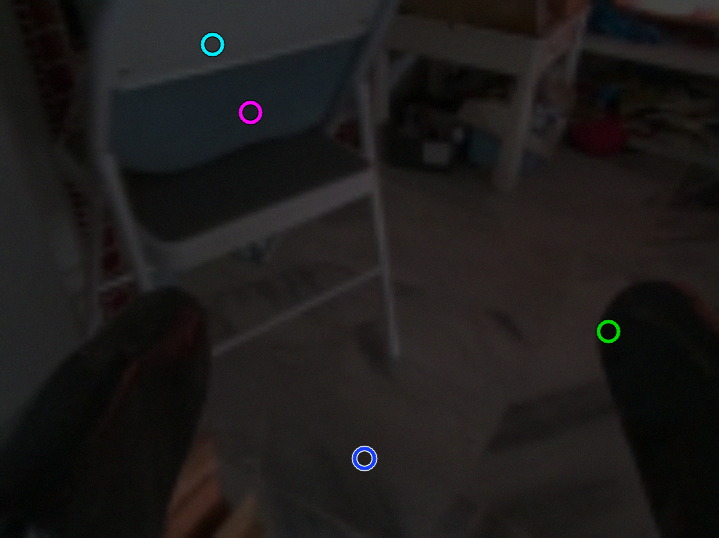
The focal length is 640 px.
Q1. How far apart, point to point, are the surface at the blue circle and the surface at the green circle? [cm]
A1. 91.5 cm

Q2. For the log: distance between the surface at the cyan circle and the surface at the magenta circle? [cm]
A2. 17.7 cm

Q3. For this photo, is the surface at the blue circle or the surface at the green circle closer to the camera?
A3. The surface at the green circle

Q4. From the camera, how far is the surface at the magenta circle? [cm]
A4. 87.6 cm

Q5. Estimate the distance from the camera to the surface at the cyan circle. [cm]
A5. 70.2 cm

